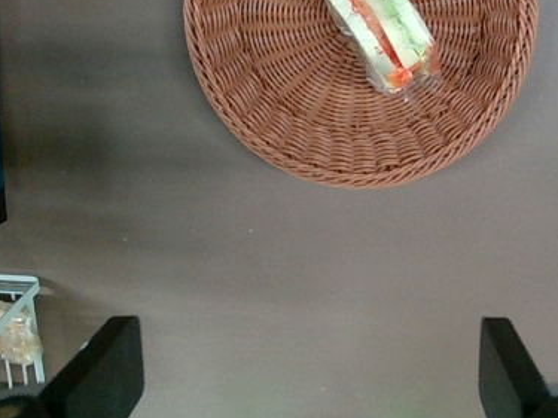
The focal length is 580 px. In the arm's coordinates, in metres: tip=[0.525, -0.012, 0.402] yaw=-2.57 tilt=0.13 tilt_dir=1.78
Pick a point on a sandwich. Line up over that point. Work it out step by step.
Sandwich: pixel (372, 11)
Going straight down, the gripper lands at: (360, 80)
Offset right in the image: about 0.013 m
Offset up in the image: about 0.068 m
Image right, in the arm's axes = (cos(yaw), sin(yaw)) = (cos(-2.57), sin(-2.57)) = (-0.841, -0.541)
Image up, in the arm's axes = (-sin(yaw), cos(yaw)) = (0.541, -0.841)
Move = offset right * image right + offset up * image up = 0.013 * (-0.841, -0.541) + 0.068 * (0.541, -0.841) = (0.026, -0.064) m
New position = tip + move = (0.525, -0.012) + (0.026, -0.064) = (0.551, -0.076) m
Distance to move = sqrt(0.026^2 + (-0.064)^2) = 0.069 m
Lined up already (within 0.02 m)? 0.069 >= 0.02, so no
